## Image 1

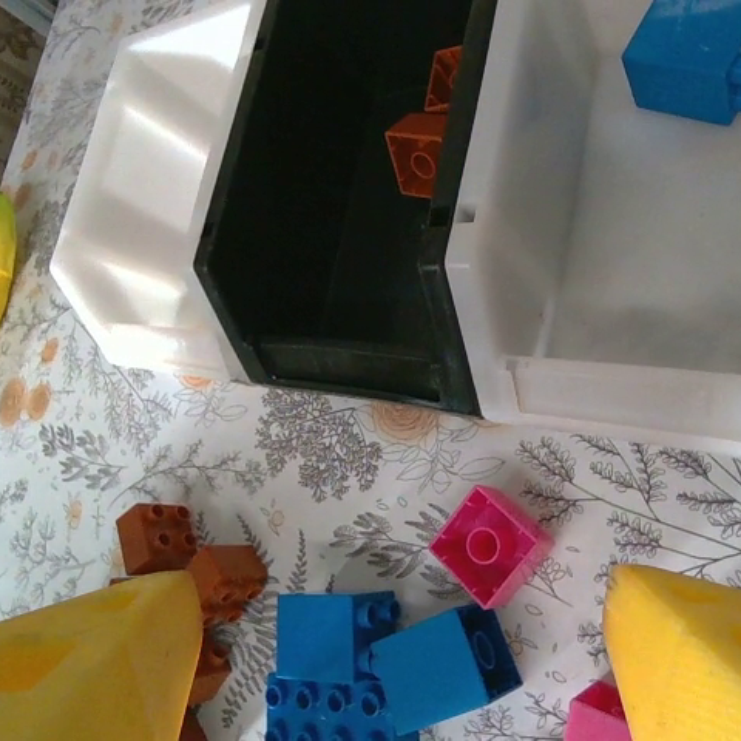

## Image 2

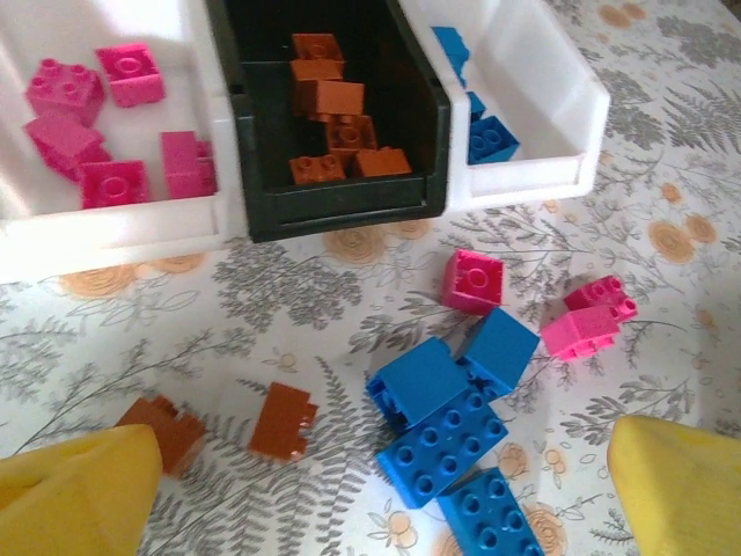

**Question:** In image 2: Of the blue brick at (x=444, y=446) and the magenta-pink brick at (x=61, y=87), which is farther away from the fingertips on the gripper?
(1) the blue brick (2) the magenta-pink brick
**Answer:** 2

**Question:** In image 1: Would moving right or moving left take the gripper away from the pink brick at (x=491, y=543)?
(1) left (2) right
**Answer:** 1

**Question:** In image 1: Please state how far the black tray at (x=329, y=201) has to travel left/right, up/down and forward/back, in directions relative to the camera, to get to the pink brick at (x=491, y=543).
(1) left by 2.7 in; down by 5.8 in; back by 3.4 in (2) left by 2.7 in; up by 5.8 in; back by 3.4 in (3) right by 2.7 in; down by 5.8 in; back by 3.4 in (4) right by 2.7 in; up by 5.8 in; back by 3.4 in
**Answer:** 3

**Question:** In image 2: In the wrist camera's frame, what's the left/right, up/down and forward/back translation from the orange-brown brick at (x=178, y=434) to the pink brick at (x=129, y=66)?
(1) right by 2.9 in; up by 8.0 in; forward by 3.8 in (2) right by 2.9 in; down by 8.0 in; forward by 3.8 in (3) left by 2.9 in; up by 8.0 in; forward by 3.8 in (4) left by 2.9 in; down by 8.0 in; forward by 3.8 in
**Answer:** 3

